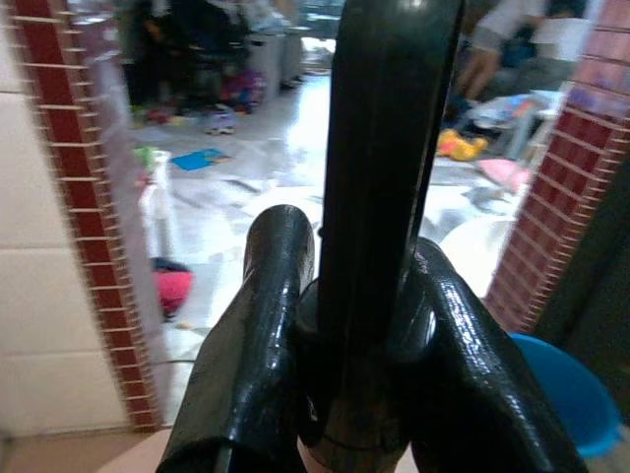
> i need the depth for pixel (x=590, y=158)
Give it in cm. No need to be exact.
76 cm.
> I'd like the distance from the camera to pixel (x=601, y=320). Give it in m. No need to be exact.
0.90 m.
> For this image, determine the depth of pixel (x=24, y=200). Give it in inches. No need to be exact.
22 in.
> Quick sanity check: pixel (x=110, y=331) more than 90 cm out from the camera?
Nope.
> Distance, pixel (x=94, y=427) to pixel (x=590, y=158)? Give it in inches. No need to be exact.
45 in.
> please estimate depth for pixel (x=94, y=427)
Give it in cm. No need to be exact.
87 cm.
